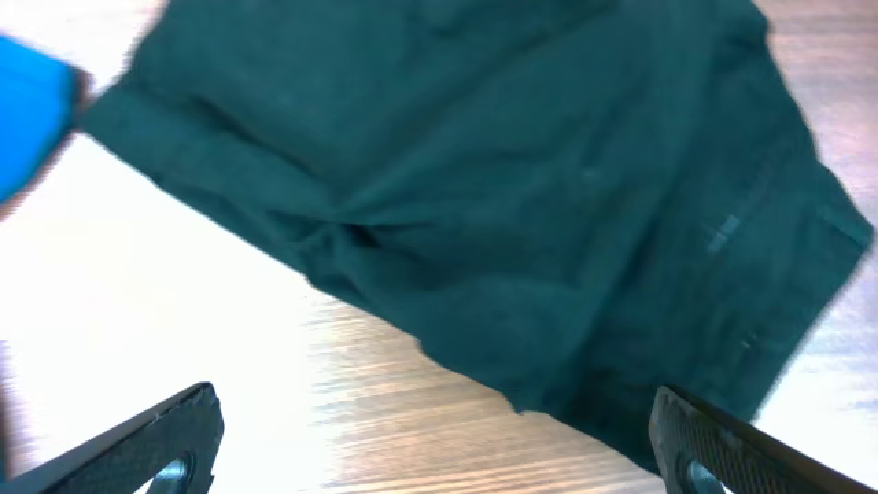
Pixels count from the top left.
How much distance separates the camera from the fabric near (526,170)?
Roughly 0.286 m from the viewpoint.

Is the fabric near (526,170) found on the right side of the jaws from the camera's view?
yes

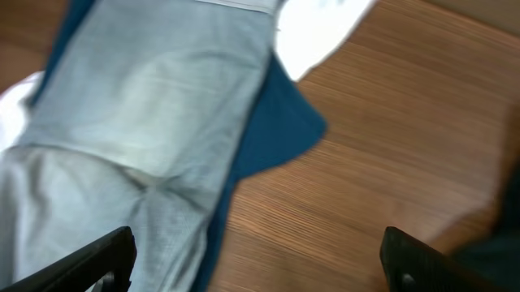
How much distance separates the camera from the dark blue garment near (286,126)?
Roughly 0.317 m from the viewpoint.

Is the dark blue garment near (286,126) found on the right side of the jaws from the camera's view?
yes

